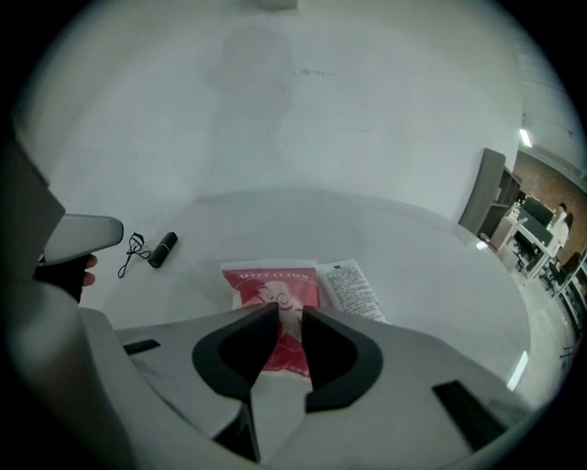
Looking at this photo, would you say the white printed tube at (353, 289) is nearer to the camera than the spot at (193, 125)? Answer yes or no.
Yes.
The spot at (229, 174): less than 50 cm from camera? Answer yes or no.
Yes.
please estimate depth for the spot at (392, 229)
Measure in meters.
Roughly 0.221 m.
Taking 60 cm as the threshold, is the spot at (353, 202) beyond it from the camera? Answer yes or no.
No.
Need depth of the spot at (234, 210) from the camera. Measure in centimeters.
Roughly 30.2 cm.
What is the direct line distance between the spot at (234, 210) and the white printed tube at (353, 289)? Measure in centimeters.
Roughly 28.6 cm.
